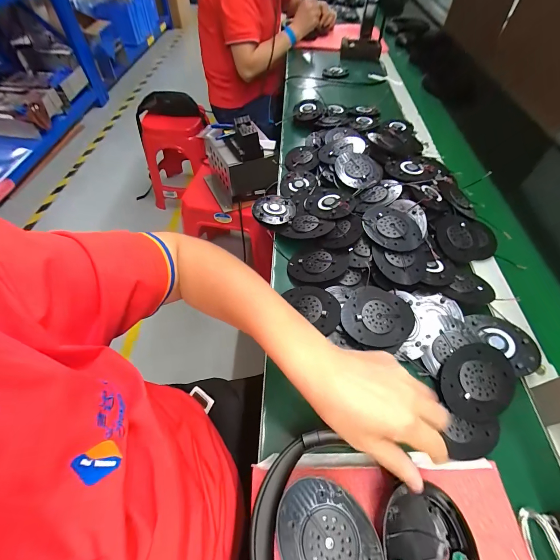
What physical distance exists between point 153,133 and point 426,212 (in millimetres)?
1207

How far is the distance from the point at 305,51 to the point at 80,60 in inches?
54.70

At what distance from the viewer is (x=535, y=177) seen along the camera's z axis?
742mm

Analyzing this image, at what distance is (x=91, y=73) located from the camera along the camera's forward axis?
1.603 meters

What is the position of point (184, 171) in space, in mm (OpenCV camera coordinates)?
(-538, -613, 1622)

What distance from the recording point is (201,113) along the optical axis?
4.093 ft

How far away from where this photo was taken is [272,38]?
0.888m

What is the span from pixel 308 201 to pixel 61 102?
1.920m

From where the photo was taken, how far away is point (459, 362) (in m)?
0.321

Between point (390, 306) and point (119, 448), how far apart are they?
0.302 metres

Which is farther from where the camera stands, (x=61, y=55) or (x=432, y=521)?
(x=61, y=55)

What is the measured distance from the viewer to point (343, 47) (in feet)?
2.966

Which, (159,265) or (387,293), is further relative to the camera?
(387,293)

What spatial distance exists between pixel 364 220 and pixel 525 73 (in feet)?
3.857

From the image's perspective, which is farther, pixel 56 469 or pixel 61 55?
pixel 61 55

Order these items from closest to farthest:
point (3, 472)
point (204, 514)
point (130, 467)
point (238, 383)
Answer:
point (3, 472), point (130, 467), point (204, 514), point (238, 383)

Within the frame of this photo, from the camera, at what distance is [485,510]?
257 millimetres

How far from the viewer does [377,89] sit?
79.6 centimetres

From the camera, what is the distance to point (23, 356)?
172 millimetres

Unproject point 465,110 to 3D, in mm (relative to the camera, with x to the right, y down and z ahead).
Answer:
(592, -540, 918)

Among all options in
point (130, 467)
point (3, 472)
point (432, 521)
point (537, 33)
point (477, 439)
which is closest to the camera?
point (3, 472)

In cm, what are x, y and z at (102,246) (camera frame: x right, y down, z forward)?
(-15.1, -2.8, 24.5)

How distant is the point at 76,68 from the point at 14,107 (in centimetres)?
51.1
